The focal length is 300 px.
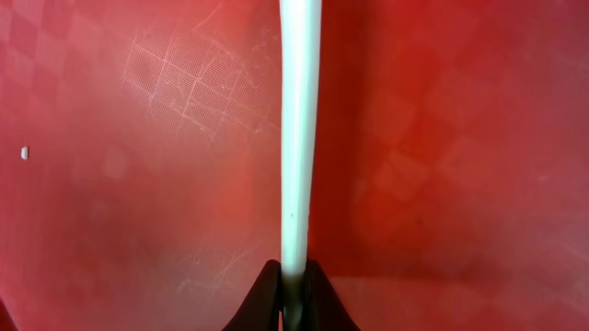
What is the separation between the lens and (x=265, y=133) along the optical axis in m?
0.094

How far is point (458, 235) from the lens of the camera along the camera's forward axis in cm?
8.7

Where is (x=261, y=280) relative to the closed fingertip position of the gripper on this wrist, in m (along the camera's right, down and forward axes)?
(-0.007, -0.005, -0.018)

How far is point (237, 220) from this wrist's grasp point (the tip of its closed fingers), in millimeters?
26

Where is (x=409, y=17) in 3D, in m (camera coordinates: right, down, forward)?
(0.030, -0.038, 0.076)

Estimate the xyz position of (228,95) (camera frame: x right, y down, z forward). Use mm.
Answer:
(-20, -22, 94)

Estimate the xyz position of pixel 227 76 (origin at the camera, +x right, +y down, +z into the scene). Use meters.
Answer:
(-0.020, -0.027, 0.092)

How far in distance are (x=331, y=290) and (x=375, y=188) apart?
0.033m

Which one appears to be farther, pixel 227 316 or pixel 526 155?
pixel 227 316

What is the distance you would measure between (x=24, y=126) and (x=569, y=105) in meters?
0.183

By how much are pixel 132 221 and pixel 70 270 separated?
50 millimetres

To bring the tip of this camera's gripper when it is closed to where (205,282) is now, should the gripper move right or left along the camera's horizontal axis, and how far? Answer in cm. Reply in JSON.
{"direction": "left", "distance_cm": 3.3}

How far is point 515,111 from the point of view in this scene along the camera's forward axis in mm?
75

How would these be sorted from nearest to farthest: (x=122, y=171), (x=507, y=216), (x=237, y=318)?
(x=237, y=318), (x=507, y=216), (x=122, y=171)

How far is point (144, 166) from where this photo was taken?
4.29 inches

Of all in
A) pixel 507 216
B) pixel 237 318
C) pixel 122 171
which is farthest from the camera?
pixel 122 171

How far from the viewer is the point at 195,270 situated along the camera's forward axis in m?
0.115

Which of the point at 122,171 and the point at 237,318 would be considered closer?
the point at 237,318

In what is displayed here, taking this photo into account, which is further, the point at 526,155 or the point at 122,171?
the point at 122,171

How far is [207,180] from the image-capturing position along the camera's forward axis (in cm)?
10.3

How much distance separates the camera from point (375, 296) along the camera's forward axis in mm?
98

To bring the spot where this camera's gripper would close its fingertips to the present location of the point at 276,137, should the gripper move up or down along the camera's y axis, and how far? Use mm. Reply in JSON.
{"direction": "up", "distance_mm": 43}

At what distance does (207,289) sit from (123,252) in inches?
1.55

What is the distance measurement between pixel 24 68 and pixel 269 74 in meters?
0.098

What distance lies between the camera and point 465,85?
0.077 meters

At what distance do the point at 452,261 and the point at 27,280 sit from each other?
0.620 feet

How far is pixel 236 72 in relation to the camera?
0.091 metres
